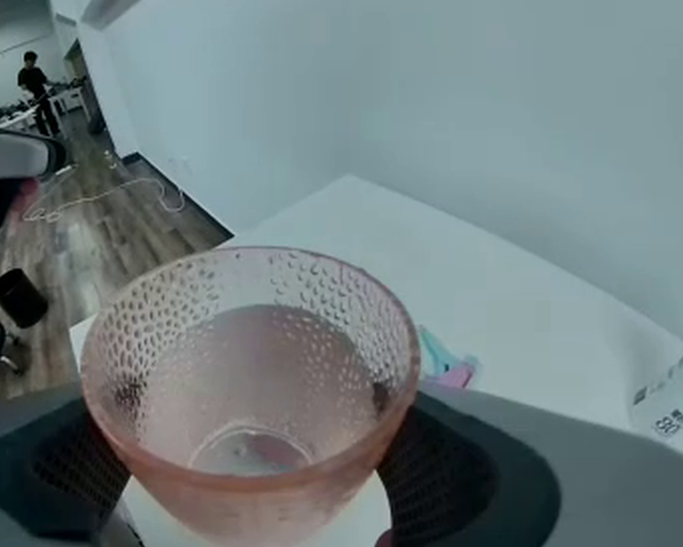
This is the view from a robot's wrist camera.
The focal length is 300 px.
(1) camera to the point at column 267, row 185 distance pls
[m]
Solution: Estimated at 1.026 m.
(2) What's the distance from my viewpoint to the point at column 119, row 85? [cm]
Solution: Estimated at 188.2 cm.
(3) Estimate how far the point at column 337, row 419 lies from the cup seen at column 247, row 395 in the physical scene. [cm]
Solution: That's roughly 3.2 cm.
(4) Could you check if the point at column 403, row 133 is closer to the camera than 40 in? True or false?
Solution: True.
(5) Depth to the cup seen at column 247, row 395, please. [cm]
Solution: 10.1 cm, roughly.
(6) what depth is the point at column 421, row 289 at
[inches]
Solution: The point at column 421, row 289 sits about 16.9 in away.
